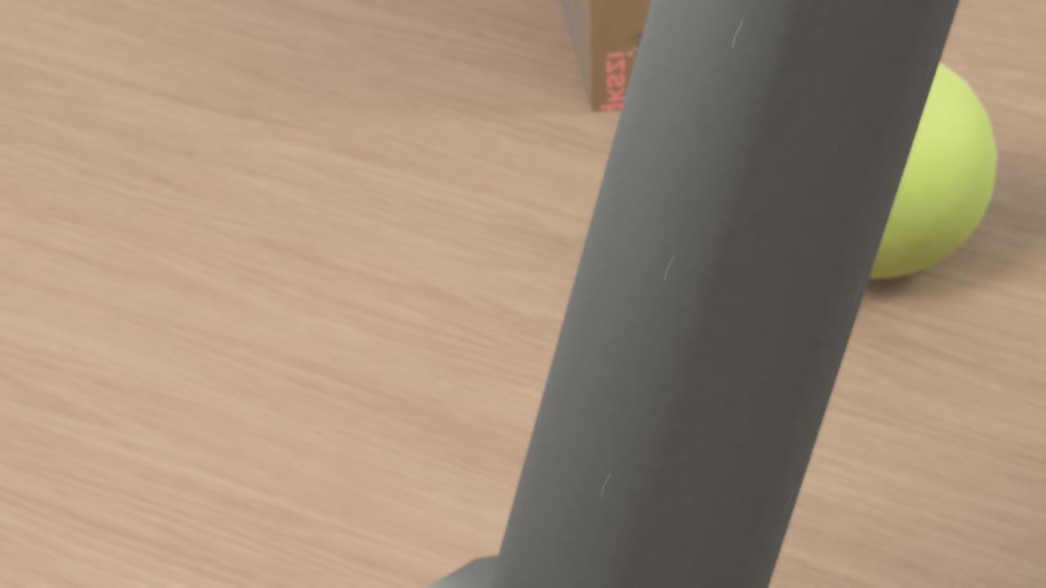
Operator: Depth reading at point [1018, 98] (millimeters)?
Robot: 1108 mm
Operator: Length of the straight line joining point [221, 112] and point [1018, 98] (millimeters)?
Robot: 307 mm
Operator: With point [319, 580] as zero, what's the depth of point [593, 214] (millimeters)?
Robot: -315 mm
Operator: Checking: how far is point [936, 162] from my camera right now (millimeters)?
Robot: 975 mm
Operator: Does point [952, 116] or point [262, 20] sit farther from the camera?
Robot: point [262, 20]
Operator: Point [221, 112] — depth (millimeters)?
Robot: 1115 mm
